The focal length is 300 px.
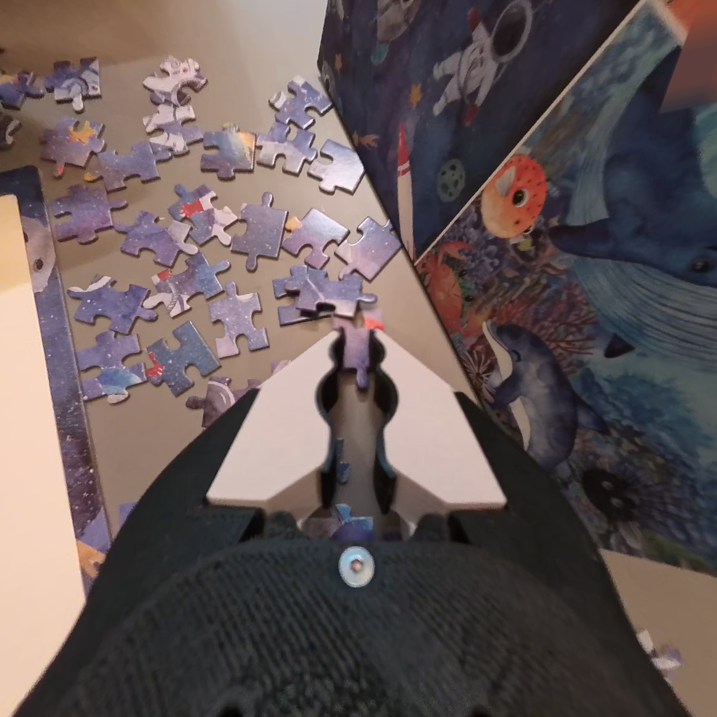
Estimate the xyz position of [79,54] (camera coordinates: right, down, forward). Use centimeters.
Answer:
(-18.1, -19.7, 19.5)

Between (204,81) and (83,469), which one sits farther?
(204,81)

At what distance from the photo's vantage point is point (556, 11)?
0.284 feet

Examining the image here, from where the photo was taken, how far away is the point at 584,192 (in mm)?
94

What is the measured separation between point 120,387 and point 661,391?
0.731 feet

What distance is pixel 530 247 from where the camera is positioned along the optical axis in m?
0.112

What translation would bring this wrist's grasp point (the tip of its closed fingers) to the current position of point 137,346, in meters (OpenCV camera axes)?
(-0.117, 0.008, 0.006)

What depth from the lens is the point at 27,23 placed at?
19.9cm

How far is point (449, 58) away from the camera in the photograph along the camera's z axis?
11.7cm

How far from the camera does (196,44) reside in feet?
0.655

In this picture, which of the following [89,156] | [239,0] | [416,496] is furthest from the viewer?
[239,0]

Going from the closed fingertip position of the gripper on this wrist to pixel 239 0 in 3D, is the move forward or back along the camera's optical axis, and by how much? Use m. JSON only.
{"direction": "forward", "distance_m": 0.055}

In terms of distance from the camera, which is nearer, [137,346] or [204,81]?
[137,346]

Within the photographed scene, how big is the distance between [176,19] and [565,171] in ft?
0.903

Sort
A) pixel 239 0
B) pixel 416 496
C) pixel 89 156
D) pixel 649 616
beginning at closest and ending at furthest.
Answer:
pixel 416 496 < pixel 649 616 < pixel 89 156 < pixel 239 0

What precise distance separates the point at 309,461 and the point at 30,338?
18.5 cm

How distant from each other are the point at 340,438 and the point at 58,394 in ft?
0.473

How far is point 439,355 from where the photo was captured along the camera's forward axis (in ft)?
0.535

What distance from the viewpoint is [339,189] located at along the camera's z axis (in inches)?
7.14

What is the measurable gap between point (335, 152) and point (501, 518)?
0.206 meters

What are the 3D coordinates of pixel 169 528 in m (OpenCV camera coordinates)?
(-0.037, 0.033, 0.058)

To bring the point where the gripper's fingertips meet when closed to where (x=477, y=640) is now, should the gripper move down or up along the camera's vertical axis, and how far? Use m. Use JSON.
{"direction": "down", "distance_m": 0.054}

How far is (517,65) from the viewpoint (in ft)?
0.323

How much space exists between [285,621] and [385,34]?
21.3 cm

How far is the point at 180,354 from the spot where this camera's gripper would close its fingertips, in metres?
0.095

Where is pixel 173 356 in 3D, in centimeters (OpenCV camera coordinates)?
(-9.7, -0.1, 15.8)

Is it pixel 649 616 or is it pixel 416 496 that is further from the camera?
pixel 649 616
